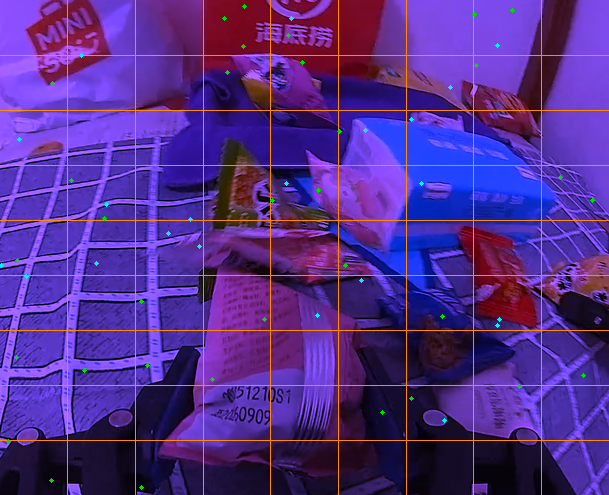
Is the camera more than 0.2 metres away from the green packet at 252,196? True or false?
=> false
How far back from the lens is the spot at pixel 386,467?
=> Roughly 0.07 metres from the viewpoint.
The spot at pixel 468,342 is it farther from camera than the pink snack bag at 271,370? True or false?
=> true
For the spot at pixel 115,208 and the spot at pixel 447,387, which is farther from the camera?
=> The spot at pixel 115,208 is more distant.
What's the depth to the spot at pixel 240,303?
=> Depth: 0.10 metres.
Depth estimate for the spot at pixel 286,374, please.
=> I'd say 0.08 metres.
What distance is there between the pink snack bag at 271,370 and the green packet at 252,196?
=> I get 0.08 metres.
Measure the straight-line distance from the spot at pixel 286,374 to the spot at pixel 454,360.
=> About 0.09 metres.
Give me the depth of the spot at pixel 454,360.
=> 0.13 metres, roughly.
